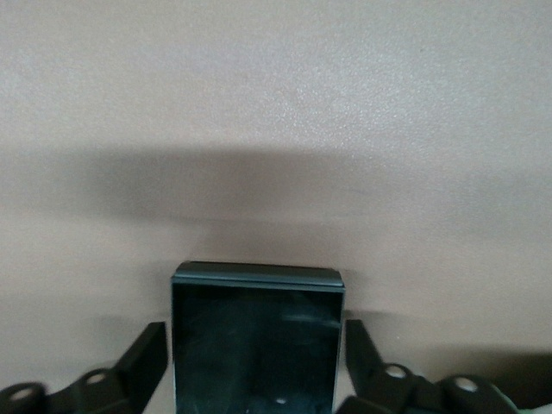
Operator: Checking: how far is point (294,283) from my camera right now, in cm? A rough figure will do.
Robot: 13 centimeters.
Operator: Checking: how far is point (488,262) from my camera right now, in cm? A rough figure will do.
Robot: 14 centimeters.
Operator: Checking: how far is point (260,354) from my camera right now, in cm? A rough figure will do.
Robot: 13 centimeters.
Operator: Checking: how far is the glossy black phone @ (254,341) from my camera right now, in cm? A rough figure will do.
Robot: 13 centimeters.
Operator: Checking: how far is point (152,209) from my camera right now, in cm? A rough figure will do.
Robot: 14 centimeters.
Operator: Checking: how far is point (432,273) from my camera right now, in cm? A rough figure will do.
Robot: 14 centimeters.
